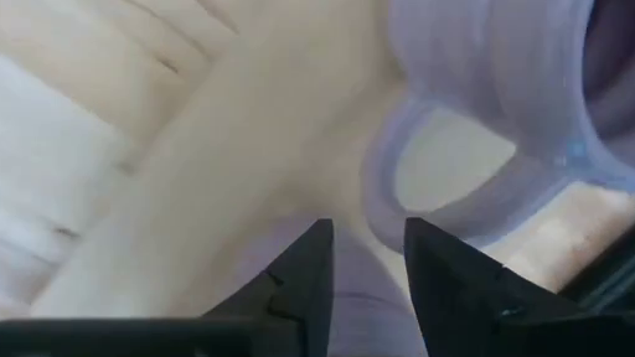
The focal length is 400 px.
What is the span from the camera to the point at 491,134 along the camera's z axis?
203 millimetres

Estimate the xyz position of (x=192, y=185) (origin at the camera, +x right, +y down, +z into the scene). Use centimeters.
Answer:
(-5.9, 0.3, 19.2)

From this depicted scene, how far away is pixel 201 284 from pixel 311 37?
0.137 m

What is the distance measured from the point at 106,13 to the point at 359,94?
5.16 inches

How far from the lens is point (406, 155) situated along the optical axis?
0.661 feet

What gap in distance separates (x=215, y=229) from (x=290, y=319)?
0.153 metres

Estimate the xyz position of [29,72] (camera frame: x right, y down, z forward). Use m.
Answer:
(-0.145, -0.054, 0.204)

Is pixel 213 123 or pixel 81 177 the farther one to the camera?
pixel 81 177

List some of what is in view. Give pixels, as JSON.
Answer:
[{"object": "small ribbed mug", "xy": [360, 311]}]

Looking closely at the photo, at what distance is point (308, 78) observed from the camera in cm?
17.8

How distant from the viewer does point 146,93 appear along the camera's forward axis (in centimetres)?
21.5

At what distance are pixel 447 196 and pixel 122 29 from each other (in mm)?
188

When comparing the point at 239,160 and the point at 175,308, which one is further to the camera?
the point at 175,308

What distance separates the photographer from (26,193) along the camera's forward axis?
0.753 feet

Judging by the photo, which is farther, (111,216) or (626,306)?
(626,306)

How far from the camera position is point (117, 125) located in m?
0.220

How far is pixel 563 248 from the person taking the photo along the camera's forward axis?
11.90 inches

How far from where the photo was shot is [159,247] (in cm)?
20.3
